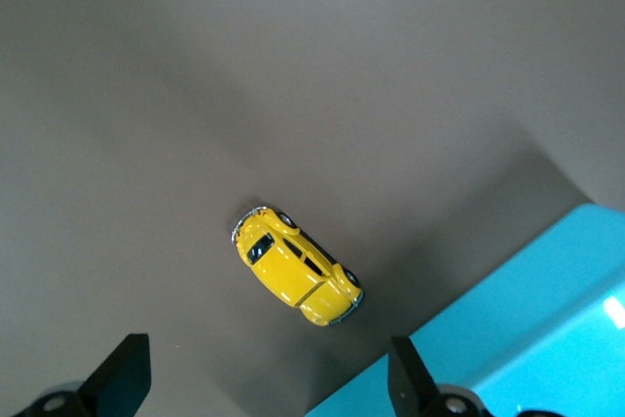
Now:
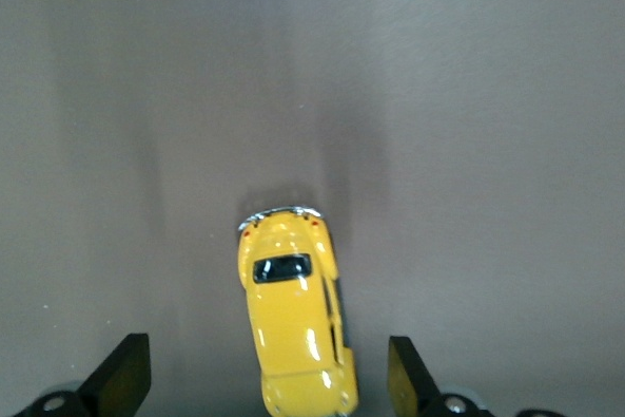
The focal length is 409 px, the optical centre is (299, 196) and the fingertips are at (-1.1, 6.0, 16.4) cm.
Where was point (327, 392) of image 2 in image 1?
[337, 293]
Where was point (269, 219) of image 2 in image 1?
[242, 226]
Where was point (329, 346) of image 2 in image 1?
[313, 272]
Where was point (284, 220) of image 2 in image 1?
[249, 222]
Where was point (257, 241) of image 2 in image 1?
[243, 242]
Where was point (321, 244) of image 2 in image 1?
[275, 221]
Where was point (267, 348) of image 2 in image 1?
[287, 295]
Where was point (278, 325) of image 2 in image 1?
[283, 278]
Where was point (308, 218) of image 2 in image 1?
[260, 212]
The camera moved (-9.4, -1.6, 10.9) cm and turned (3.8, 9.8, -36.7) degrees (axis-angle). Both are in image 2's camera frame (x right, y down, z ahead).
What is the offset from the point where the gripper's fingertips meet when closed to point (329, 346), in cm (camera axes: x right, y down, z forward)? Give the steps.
In image 1: (313, 272)
Lens distortion: small
With the camera's turn undone = (313, 272) rotated by (-3.8, -9.8, 36.7) degrees = (188, 271)
Shift in x = 188 - 329 = -141 px
Pixels from centre = 188 - 299 = -111 px
Depth = (focal length · move right - pixels from centre · move ahead) / shift = (409 · (-9.4) - (-111) · 10.9) / (-141) = (-3844.6 - (-1209.9)) / (-141) = -2634.7 / (-141) = 18.7 cm
Right of the camera = (x - centre x) · depth / focal length = (329 - 299) · 18.7 / 409 = 1.4 cm
Down from the camera = (y - centre y) · depth / focal length = (346 - 196) · 18.7 / 409 = 6.9 cm
Offset = (right, down, depth) - fingertips = (1.4, 6.9, 18.7) - (-1.1, 6.0, 16.4) = (2.5, 0.9, 2.3) cm
Is that point where the fingertips would close? no
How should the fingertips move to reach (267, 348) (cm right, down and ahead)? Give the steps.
In image 1: (287, 295)
Lens distortion: small
With the camera's turn undone = (287, 295) rotated by (-3.8, -9.8, 36.7) degrees = (151, 275)
Shift in x = 151 - 267 = -116 px
Pixels from centre = 151 - 299 = -148 px
Depth = (focal length · move right - pixels from centre · move ahead) / shift = (409 · (-9.4) - (-148) · 10.9) / (-116) = (-3844.6 - (-1613.2)) / (-116) = -2231.4 / (-116) = 19.2 cm
Right of the camera = (x - centre x) · depth / focal length = (267 - 299) · 19.2 / 409 = -1.5 cm
Down from the camera = (y - centre y) · depth / focal length = (348 - 196) · 19.2 / 409 = 7.1 cm
Offset = (right, down, depth) - fingertips = (-1.5, 7.1, 19.2) - (-1.1, 6.0, 16.4) = (-0.4, 1.1, 2.8) cm
Is that point where the fingertips would close? no
